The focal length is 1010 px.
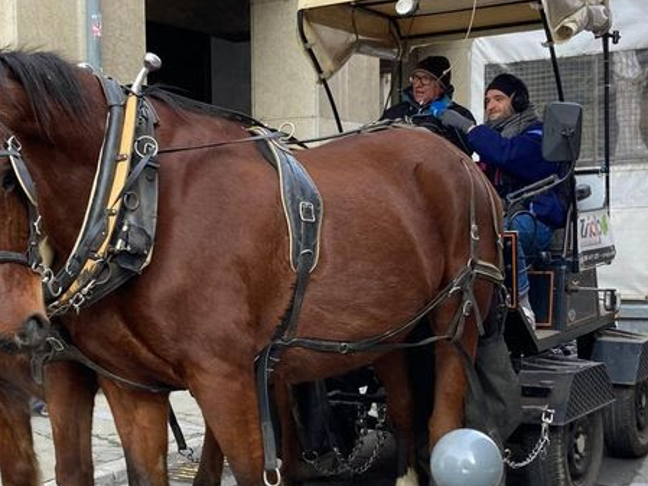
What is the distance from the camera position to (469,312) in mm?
4572

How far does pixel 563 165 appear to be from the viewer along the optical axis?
5637 mm

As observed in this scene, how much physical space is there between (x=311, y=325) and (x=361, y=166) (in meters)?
0.80

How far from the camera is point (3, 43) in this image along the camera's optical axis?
7658 mm

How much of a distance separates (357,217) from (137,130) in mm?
966

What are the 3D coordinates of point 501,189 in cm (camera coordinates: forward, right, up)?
(587, 103, 31)

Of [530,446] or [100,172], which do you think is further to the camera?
[530,446]

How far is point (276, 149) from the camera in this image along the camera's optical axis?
3.85 metres

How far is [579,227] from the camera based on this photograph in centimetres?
588

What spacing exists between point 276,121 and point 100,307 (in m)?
7.74

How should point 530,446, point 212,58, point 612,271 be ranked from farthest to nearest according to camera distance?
point 212,58
point 612,271
point 530,446

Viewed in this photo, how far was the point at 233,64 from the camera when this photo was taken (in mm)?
15840

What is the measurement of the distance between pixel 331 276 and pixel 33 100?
127cm

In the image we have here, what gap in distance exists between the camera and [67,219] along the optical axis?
3.38 m

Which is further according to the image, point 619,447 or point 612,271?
point 612,271

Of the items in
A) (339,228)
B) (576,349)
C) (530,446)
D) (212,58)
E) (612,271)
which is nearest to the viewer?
(339,228)

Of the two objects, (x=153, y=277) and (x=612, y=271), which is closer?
(x=153, y=277)

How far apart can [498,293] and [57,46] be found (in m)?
4.75

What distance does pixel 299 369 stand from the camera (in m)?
3.93

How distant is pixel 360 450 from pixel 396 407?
6.25ft

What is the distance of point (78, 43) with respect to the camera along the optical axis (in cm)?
824

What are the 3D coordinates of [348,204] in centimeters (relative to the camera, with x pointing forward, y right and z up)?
(400, 10, 15)

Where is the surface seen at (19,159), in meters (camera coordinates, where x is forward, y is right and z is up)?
(3.11, -0.94, 0.26)
